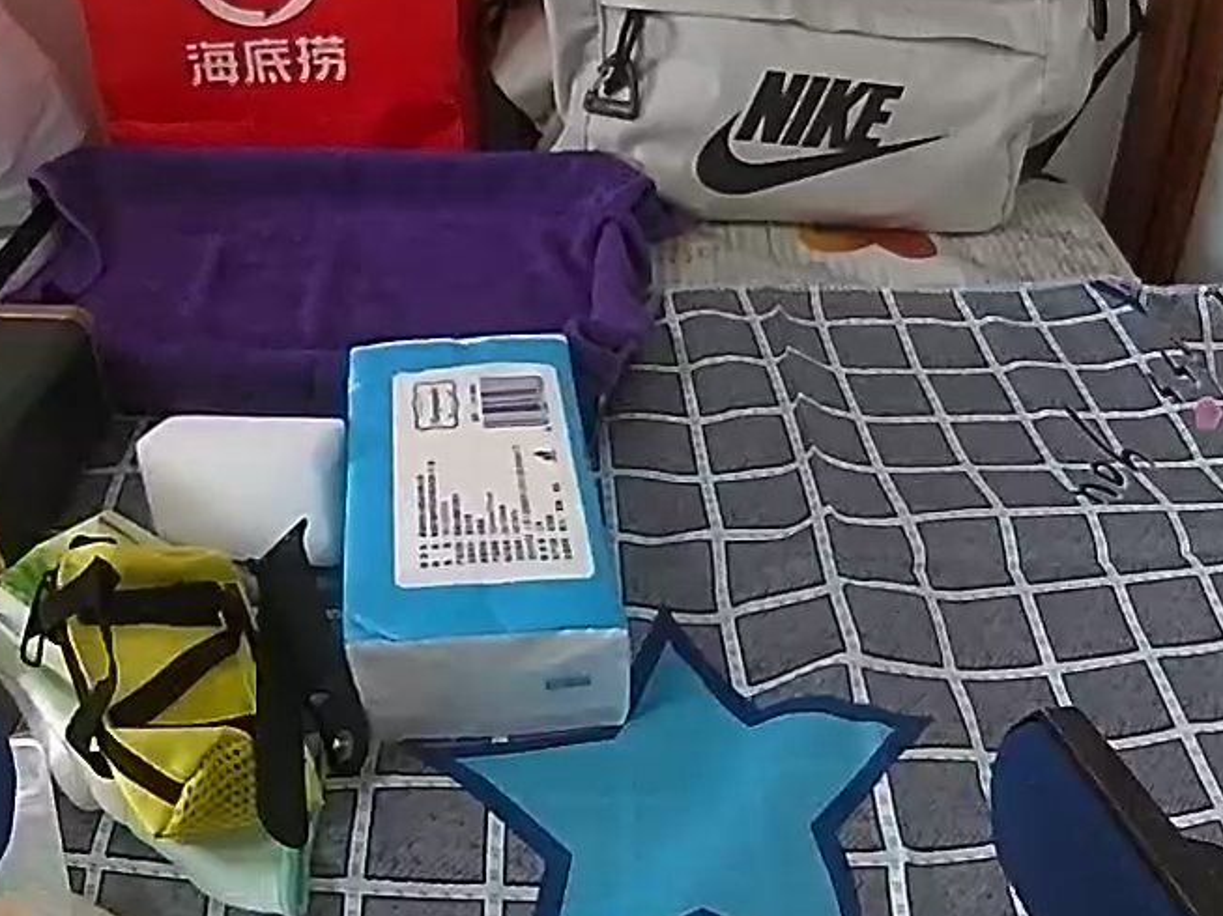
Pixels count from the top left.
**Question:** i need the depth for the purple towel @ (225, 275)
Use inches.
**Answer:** It's 24.0 inches away.

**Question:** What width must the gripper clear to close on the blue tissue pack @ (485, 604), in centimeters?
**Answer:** Roughly 8.8 centimeters.

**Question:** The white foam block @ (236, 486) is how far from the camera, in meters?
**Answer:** 0.418 meters or so.

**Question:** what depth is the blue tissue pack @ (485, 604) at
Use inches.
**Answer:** Close to 13.9 inches.

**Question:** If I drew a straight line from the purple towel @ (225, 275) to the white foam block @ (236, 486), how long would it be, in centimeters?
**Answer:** My estimate is 22.0 centimeters.

